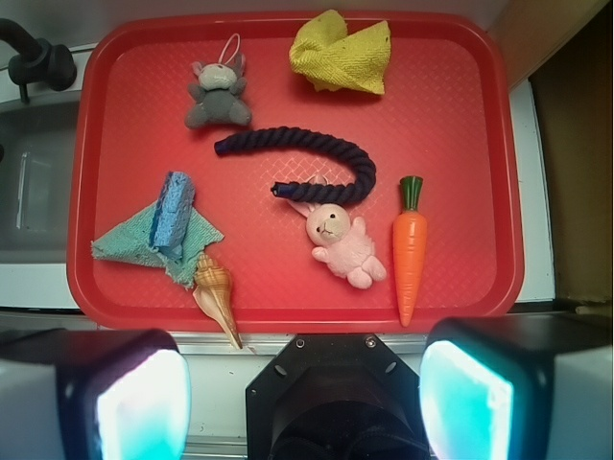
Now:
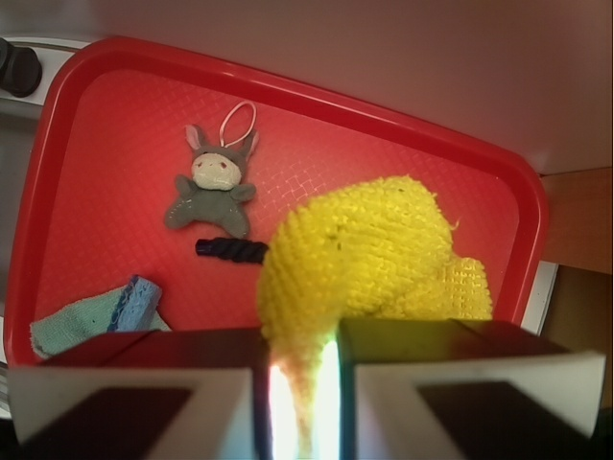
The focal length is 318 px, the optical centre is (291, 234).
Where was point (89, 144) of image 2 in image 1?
[121, 100]
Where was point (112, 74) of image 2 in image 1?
[129, 50]
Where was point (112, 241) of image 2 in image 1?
[149, 164]
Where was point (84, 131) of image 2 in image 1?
[116, 93]
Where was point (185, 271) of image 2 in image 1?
[210, 173]
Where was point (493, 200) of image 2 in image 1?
[450, 58]
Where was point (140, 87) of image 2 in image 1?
[151, 53]
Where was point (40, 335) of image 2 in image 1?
[101, 245]
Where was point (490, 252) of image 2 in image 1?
[465, 98]
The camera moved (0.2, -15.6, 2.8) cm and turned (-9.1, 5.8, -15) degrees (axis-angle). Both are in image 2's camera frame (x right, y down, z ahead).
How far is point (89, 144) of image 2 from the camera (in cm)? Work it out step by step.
In image 1: (121, 100)
Lens distortion: too large to triangulate
Depth by eye ≈ 23.7 cm
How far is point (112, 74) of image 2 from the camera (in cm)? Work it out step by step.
In image 1: (129, 50)
Lens distortion: too large to triangulate
Depth by eye ≈ 23.6 cm
